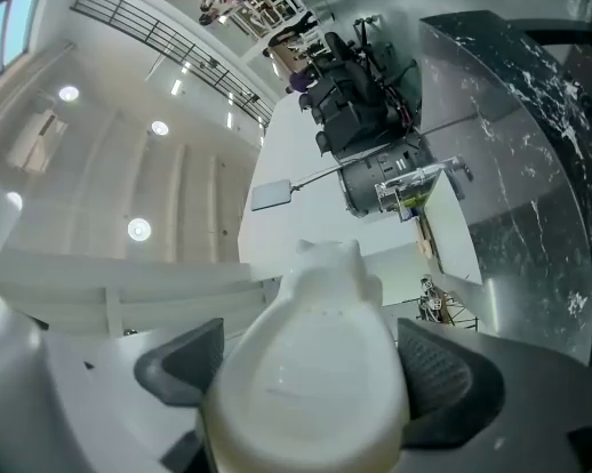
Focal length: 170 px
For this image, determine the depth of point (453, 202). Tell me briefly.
Along the camera's viewing axis, point (453, 202) is 34.4cm out.
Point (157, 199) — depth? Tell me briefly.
Point (157, 199) sits 417.2cm from the camera.
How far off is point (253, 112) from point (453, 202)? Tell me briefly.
From point (453, 202) to point (253, 112) it is 697.8cm.
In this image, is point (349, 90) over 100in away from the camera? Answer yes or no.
No
